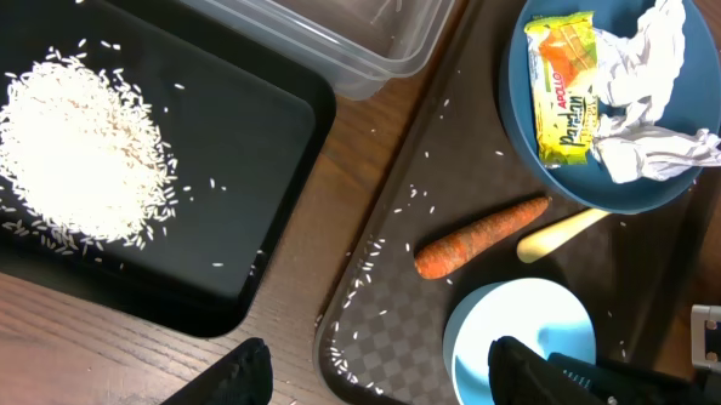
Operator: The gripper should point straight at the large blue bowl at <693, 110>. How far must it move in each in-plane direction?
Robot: 27.3 cm right and 0.8 cm up
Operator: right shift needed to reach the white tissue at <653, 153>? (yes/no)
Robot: yes
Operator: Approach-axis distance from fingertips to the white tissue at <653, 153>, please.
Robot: around 24.2 cm
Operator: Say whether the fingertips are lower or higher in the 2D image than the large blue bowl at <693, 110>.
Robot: lower
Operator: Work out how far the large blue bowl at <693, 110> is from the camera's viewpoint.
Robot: around 33.6 cm
